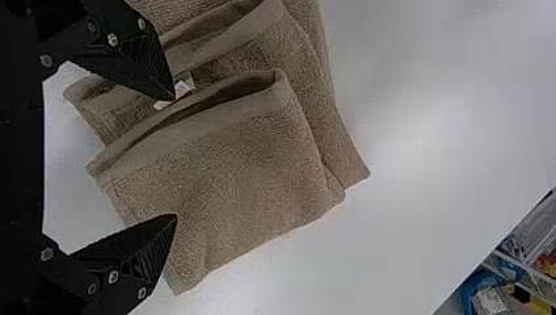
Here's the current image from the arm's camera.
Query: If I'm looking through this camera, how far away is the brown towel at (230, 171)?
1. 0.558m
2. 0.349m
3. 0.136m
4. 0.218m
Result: 4. 0.218m
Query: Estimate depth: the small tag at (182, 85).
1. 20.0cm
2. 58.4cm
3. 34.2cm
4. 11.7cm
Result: 1. 20.0cm
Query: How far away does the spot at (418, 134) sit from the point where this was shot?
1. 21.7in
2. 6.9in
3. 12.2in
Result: 3. 12.2in
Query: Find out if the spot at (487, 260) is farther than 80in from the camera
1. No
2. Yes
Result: 1. No
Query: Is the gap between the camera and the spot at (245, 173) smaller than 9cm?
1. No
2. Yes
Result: 1. No
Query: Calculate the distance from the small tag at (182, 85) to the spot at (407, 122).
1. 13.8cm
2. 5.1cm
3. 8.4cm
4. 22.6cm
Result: 4. 22.6cm
